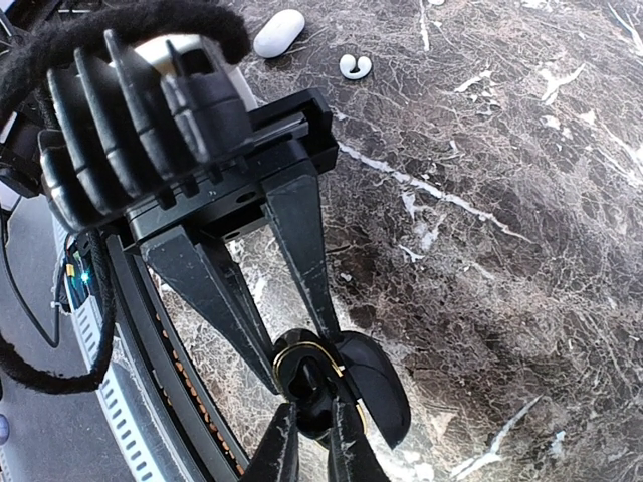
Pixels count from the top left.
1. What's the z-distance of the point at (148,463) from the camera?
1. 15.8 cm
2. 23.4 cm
2. 23.4 cm
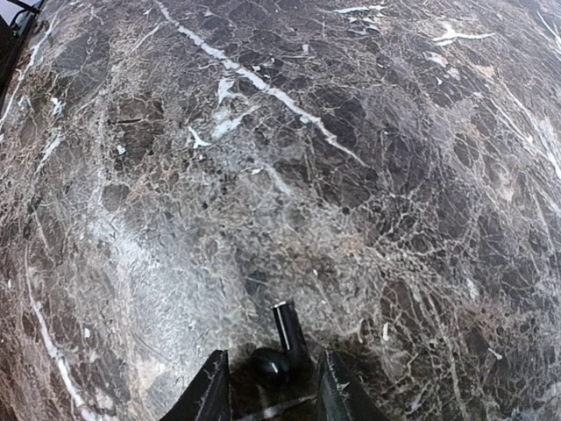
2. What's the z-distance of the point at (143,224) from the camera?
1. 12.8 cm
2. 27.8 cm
1. 12.8 cm
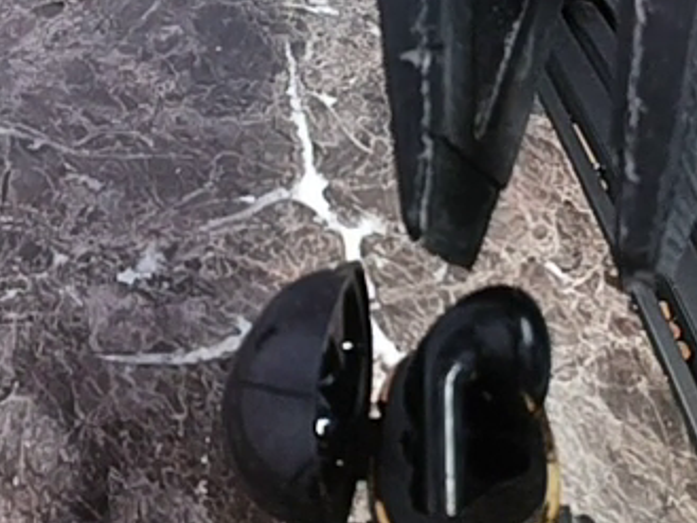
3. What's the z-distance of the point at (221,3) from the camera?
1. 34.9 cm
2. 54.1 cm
1. 34.9 cm
